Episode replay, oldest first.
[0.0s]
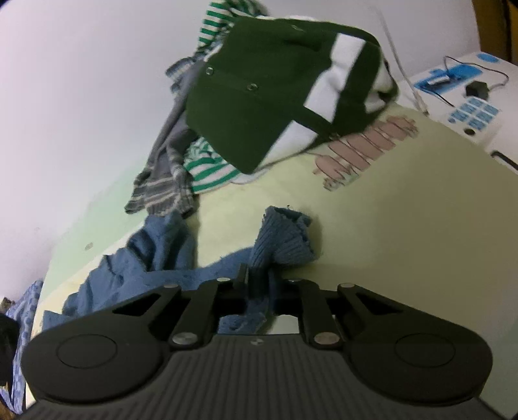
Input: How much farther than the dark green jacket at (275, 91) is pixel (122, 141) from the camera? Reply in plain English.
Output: The additional distance from the camera to pixel (122, 141), beyond the dark green jacket at (275, 91), is 21.3 centimetres.
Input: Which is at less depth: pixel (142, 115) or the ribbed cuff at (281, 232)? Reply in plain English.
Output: Comparing pixel (142, 115) with the ribbed cuff at (281, 232), the nearer to the camera is the ribbed cuff at (281, 232).
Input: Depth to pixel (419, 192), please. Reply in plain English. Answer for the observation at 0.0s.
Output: From where the picture was taken, pixel (419, 192) is about 15.8 centimetres away.
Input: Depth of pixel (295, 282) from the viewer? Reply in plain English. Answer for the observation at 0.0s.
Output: The range from the camera to pixel (295, 282) is 9.7 centimetres.
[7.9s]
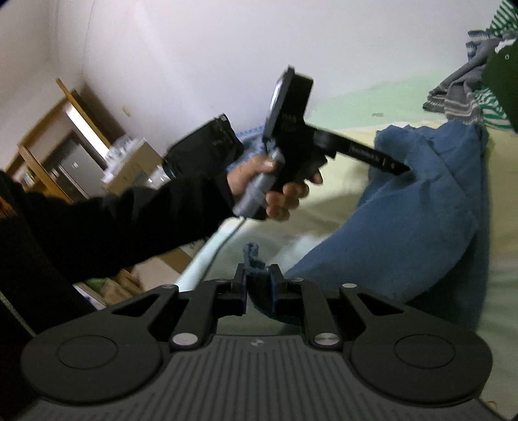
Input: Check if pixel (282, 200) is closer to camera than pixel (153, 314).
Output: No.
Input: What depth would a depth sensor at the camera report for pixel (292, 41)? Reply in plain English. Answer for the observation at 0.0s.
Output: The z-distance from the camera to pixel (292, 41) is 22.1 centimetres.
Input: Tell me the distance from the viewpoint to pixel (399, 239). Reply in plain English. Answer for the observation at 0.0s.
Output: Pixel (399, 239) has a depth from the camera of 14.4 centimetres.
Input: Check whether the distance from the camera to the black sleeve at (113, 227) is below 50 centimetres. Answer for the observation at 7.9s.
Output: Yes.
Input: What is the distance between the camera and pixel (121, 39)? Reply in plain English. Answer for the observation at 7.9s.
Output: The camera sees pixel (121, 39) at a depth of 93.8 centimetres.
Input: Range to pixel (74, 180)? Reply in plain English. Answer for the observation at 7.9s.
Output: In camera coordinates, pixel (74, 180) has a depth of 286.9 centimetres.
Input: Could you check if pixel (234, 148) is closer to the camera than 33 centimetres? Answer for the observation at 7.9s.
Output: No.
